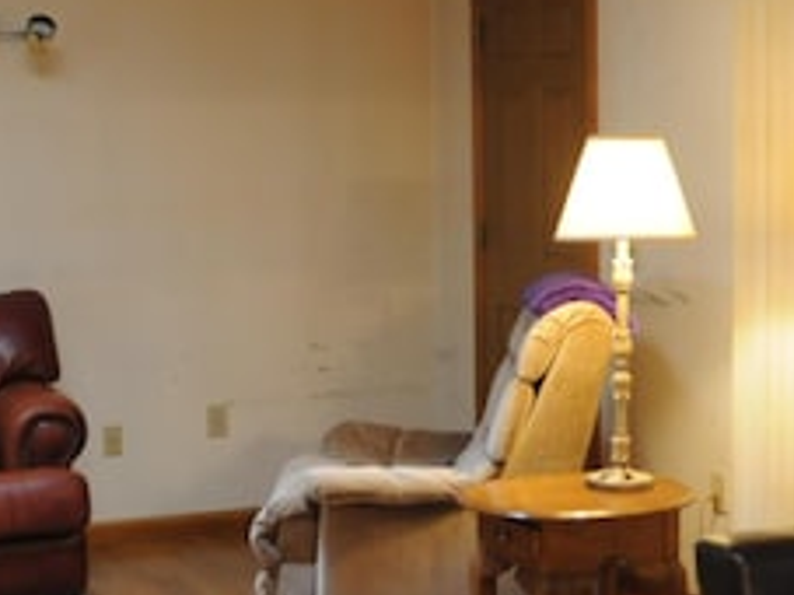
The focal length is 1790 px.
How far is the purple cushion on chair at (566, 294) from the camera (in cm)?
499.2
